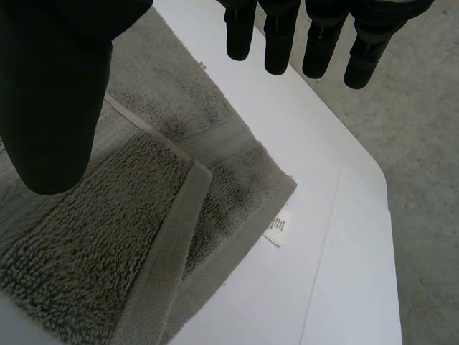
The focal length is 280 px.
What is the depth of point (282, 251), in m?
0.249
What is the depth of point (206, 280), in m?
0.182
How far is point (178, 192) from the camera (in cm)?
19.9
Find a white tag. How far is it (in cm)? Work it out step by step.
Position in the image: (276, 231)
Endpoints: (272, 221), (287, 231)
Apparent size = √((287 − 272)² + (231 − 221)²) = 18 px
True size ≈ 1.7 cm
Distance = focal length × true size / apparent size = 280 × 1.7 / 18 = 26.4 cm
